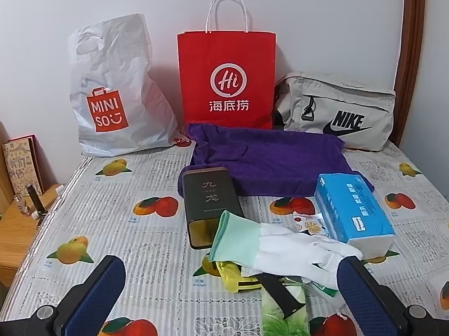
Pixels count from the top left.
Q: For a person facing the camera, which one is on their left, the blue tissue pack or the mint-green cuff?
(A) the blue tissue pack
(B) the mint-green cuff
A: (A) the blue tissue pack
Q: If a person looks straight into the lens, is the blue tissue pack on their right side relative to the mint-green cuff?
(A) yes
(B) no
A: (B) no
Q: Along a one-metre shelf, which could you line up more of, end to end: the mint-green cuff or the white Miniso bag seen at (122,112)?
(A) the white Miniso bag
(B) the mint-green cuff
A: (B) the mint-green cuff
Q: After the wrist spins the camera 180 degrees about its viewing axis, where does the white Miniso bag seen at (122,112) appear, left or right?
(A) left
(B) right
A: (B) right
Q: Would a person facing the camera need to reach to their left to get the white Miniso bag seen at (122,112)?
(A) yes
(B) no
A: (B) no
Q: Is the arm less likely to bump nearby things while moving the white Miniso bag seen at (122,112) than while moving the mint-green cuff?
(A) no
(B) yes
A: (A) no
